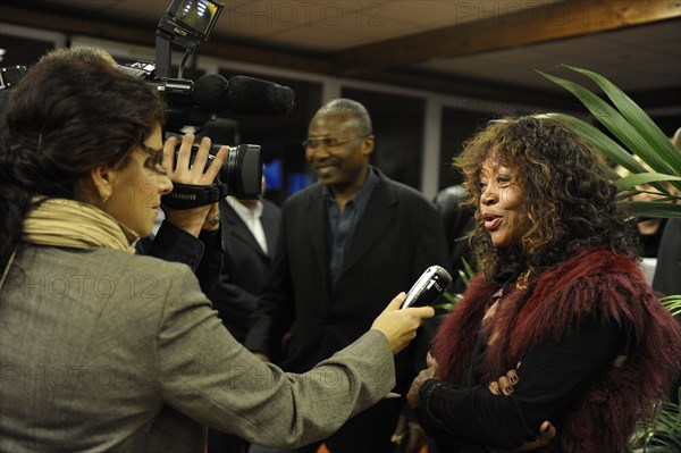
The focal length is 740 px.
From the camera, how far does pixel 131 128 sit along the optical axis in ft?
3.66

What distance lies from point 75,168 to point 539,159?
977 millimetres

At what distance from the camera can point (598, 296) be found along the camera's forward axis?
144 centimetres

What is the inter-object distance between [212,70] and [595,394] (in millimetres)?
5317

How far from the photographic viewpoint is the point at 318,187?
2814mm

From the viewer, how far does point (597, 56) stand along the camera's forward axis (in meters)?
6.28

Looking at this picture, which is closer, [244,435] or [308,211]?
[244,435]

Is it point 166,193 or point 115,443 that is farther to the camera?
point 166,193

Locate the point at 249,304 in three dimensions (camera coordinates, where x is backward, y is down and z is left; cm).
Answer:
(-313, 33, 39)

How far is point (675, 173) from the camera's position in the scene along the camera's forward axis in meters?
1.65

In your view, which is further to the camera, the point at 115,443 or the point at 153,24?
the point at 153,24

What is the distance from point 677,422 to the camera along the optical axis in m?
1.79

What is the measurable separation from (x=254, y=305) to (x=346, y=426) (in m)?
0.81

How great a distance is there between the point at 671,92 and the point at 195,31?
7.30 m

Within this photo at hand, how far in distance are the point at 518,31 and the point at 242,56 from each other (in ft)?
7.49

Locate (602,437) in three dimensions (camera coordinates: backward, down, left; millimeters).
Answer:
(-1466, 417, -517)

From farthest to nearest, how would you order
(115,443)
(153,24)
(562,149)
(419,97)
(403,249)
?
1. (419,97)
2. (153,24)
3. (403,249)
4. (562,149)
5. (115,443)

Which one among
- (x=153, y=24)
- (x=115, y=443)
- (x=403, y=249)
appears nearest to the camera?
(x=115, y=443)

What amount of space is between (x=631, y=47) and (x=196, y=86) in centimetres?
536

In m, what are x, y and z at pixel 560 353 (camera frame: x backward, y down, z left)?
(-1.44, 0.25, -0.43)

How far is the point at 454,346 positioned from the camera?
5.67 ft

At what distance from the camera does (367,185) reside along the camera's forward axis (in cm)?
274

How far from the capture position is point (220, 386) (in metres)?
1.08
